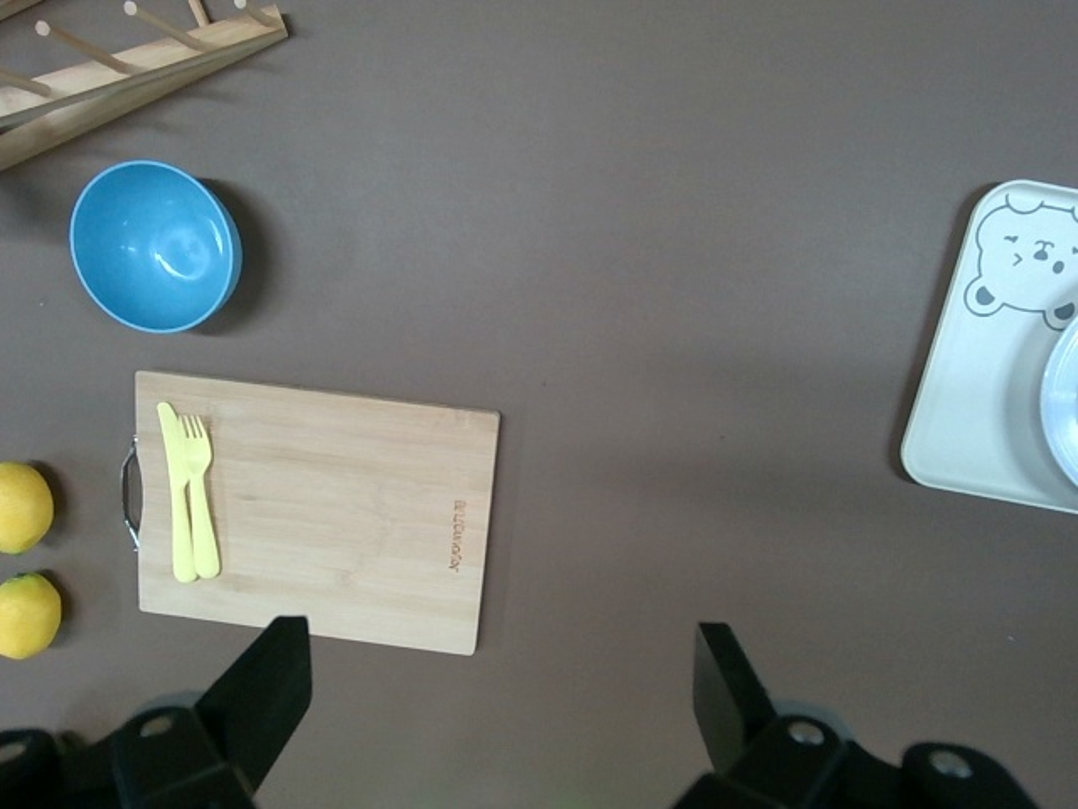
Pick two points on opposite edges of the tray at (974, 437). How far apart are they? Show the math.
Real span ≈ 26.4 cm
Edges: (989, 192), (989, 496)
Apparent span = 496 − 192 = 304 px
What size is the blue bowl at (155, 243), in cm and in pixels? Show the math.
Real span ≈ 13.4 cm
Edges: (97, 302), (209, 190)
Apparent span = √((209 − 97)² + (302 − 190)²) = 158 px
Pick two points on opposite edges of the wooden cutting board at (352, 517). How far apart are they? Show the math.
Real span ≈ 32.5 cm
Edges: (144, 494), (487, 533)
Apparent span = √((487 − 144)² + (533 − 494)²) = 345 px
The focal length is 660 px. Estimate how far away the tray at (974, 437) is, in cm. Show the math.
Depth = focal length × real span / apparent span = 660 × 26.4 / 304 = 57.3 cm
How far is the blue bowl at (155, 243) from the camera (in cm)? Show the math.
Depth = focal length × real span / apparent span = 660 × 13.4 / 158 = 56.0 cm
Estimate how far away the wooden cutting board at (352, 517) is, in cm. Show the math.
Depth = focal length × real span / apparent span = 660 × 32.5 / 345 = 62.2 cm
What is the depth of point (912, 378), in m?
0.573
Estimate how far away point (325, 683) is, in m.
0.651
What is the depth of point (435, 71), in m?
0.538
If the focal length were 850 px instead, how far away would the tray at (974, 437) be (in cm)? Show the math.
Depth = focal length × real span / apparent span = 850 × 26.4 / 304 = 73.8 cm
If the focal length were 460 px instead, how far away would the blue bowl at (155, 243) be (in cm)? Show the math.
Depth = focal length × real span / apparent span = 460 × 13.4 / 158 = 39.0 cm
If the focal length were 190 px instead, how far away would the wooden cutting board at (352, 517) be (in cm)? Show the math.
Depth = focal length × real span / apparent span = 190 × 32.5 / 345 = 17.9 cm
